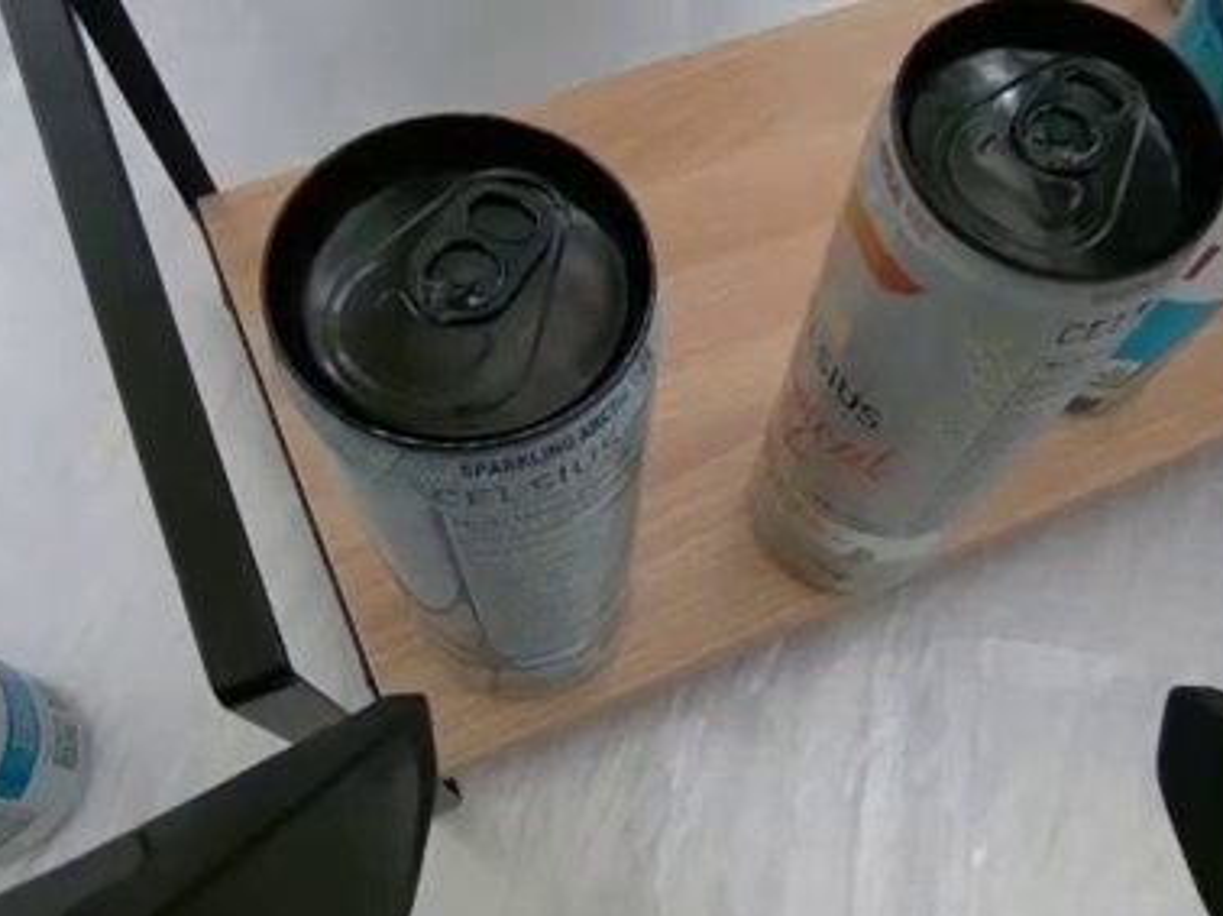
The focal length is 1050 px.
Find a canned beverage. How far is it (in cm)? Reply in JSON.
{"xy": [1036, 192], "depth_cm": 16.1}
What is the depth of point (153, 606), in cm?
32.7
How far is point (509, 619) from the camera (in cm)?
21.2
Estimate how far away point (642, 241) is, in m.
0.149
